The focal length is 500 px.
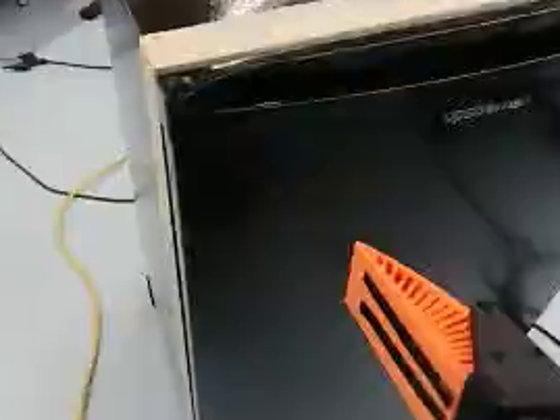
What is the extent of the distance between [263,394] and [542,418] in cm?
54.0

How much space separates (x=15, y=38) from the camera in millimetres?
1904

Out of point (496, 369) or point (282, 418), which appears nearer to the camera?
point (496, 369)

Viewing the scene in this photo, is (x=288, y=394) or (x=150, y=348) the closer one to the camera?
(x=288, y=394)

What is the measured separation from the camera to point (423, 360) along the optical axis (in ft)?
0.50

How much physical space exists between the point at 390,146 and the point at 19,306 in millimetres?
960

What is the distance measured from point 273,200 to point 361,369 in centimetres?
36.0

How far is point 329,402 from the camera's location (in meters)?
0.73

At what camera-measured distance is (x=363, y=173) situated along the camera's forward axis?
1.349ft

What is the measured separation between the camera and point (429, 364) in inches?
5.84

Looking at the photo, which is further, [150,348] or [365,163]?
[150,348]

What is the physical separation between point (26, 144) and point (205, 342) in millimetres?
1206

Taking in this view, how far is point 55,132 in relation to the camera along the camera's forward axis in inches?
58.33

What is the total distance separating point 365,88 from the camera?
0.35 m

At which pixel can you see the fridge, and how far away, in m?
(298, 235), 0.438 m

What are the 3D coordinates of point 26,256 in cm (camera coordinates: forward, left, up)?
(113.9, 61.8, -12.3)

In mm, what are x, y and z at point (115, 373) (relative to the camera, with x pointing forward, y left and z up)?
(982, 325, -326)

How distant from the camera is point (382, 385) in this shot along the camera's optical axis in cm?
74.4
